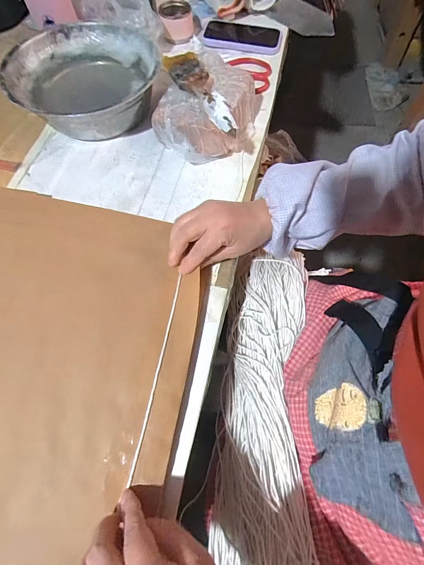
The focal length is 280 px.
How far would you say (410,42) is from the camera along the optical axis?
1450mm

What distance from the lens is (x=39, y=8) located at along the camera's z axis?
19.43 inches

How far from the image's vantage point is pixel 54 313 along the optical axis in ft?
1.030

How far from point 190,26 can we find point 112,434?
0.710 meters

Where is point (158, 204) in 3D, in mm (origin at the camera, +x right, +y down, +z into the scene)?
(-77, -113, 415)

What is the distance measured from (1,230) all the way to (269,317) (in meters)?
0.348

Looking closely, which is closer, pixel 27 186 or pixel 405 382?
pixel 405 382

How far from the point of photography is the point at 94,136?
17.99 inches

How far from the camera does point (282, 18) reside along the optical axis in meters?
0.619

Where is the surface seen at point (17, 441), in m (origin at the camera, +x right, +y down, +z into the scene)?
(-0.173, 0.142, 0.266)

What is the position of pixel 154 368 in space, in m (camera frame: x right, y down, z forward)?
(-0.058, 0.088, 0.297)

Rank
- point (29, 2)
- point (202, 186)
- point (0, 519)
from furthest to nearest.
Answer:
1. point (29, 2)
2. point (202, 186)
3. point (0, 519)

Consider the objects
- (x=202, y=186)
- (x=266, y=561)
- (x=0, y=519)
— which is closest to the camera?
(x=0, y=519)

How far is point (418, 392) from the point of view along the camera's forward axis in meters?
0.186

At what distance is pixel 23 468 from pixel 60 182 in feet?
1.195

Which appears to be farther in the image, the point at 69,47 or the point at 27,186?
the point at 69,47

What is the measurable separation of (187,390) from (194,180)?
0.295 meters

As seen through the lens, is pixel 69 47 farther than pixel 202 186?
Yes

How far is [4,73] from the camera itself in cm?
43.7

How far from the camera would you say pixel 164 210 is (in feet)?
1.342

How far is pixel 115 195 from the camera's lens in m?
0.426

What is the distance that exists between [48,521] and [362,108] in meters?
1.944

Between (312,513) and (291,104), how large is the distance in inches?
63.70
